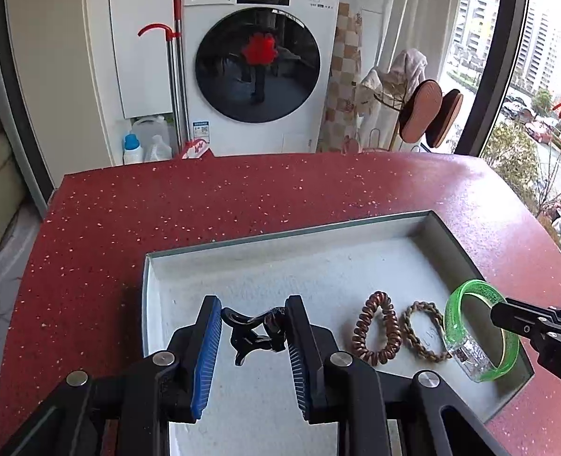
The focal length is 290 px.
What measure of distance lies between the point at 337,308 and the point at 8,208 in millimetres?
1099

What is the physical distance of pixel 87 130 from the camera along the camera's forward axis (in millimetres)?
723

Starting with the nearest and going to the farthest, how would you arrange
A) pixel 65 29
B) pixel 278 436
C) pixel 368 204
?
pixel 278 436 < pixel 368 204 < pixel 65 29

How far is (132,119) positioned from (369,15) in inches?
46.41

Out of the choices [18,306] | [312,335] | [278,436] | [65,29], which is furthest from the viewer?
[65,29]

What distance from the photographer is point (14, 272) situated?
2.444ft

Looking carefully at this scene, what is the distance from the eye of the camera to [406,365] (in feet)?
0.656

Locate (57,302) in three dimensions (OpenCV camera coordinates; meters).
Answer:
(-0.205, 0.070, 0.205)

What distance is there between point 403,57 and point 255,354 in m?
1.070

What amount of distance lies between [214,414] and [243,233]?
17.6 cm

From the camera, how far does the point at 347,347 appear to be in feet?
0.684

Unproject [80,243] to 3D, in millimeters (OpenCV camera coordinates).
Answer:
(-211, 17, 255)

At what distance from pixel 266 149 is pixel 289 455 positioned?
4.182 ft

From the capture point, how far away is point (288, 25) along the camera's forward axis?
909 millimetres

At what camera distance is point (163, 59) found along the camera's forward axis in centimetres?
90.2

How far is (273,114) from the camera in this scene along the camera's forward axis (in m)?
1.176

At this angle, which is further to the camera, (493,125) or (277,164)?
(493,125)

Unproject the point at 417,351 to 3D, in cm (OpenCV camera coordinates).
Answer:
(11.7, 10.1, 20.8)

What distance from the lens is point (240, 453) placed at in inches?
5.78

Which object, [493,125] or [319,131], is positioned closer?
[493,125]

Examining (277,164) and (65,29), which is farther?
(65,29)

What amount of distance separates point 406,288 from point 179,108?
893 millimetres

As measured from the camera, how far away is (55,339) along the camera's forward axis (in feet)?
0.588
